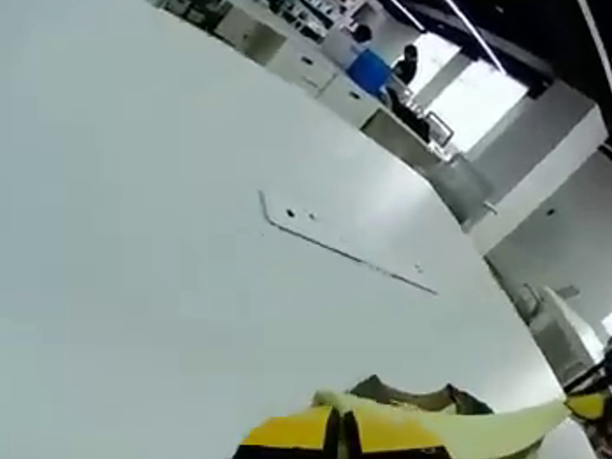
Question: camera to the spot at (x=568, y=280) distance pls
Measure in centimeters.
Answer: 398

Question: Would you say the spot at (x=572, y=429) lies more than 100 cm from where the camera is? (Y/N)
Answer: N

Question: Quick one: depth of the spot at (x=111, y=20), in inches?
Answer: 18

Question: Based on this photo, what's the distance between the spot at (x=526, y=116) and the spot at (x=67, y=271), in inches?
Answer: 198

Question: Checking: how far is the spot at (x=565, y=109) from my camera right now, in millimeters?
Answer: 3558

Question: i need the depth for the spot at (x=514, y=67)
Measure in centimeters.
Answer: 502

